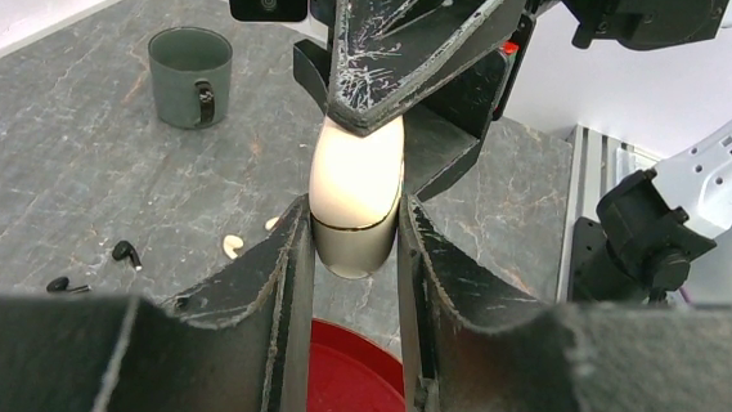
[INFO] axial distance tip to the dark green mug: 0.309 meters
[INFO] the dark green mug left-right offset: 0.178 meters to the left
